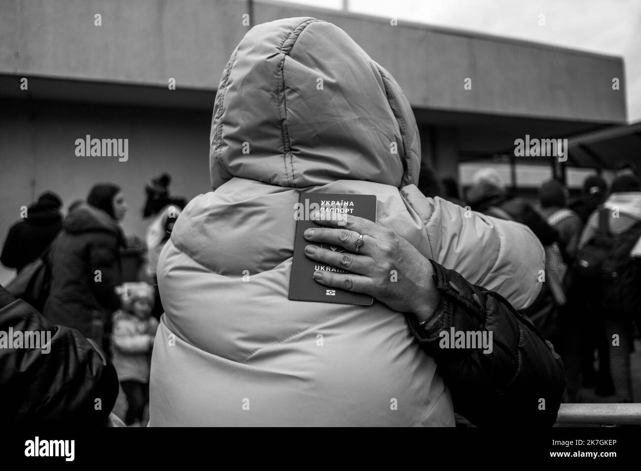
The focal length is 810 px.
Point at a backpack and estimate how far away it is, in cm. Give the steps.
Position in the image: (33, 282)
Edges: (25, 300), (49, 245)
Size in the image = √((49 - 25)² + (300 - 245)²) = 60 px
True size ≈ 34.5 cm
Depth = focal length × true size / size in the image = 810 × 34.5 / 60 = 465.8 cm
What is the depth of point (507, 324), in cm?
249.9
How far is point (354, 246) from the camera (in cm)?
249.2
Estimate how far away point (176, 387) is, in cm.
248.9
